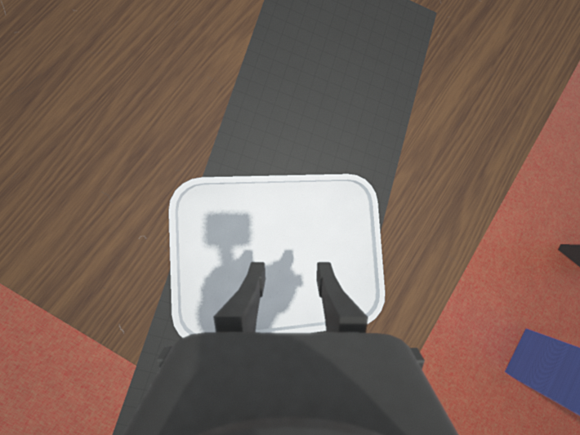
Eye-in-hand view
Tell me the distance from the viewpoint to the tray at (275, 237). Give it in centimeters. 23.2
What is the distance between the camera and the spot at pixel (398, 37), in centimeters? 27.3
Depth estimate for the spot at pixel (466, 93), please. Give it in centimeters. 28.2
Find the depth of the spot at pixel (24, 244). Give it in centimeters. 20.2
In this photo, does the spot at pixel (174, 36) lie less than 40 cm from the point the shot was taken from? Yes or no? yes
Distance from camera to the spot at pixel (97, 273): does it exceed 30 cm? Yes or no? no
